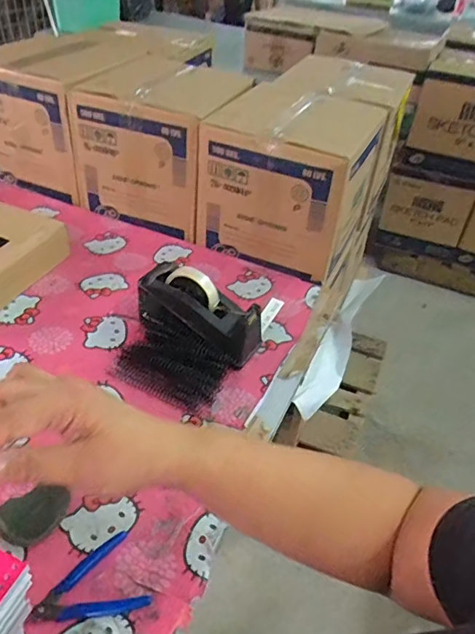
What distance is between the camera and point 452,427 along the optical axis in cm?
174.3

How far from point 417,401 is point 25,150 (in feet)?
4.58

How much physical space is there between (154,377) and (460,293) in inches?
68.89

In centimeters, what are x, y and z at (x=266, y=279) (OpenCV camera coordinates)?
(5.5, -7.1, 95.9)

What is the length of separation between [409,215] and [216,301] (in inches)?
59.30

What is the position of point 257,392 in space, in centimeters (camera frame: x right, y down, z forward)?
(3.0, 11.4, 76.3)

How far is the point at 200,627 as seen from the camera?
1156 millimetres

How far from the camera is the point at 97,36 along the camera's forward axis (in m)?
1.12

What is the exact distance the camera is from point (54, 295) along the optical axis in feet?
2.90

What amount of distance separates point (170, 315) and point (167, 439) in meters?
0.48

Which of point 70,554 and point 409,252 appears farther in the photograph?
point 409,252

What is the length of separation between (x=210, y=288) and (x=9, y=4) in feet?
6.77

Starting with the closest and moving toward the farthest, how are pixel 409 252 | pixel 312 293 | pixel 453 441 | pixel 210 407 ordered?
pixel 210 407, pixel 312 293, pixel 453 441, pixel 409 252

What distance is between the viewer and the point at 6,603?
30.4 centimetres

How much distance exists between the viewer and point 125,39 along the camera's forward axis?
1091 mm

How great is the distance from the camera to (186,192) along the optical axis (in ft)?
3.20

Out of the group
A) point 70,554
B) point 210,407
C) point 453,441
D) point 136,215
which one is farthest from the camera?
point 453,441

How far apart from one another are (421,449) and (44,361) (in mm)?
1298

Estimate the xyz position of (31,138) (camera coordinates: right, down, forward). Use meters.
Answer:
(-0.431, -0.373, 1.055)

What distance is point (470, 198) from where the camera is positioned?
188.3 cm

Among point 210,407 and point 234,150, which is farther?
point 234,150

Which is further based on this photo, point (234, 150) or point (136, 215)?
point (136, 215)

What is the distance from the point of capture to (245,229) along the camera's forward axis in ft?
3.18
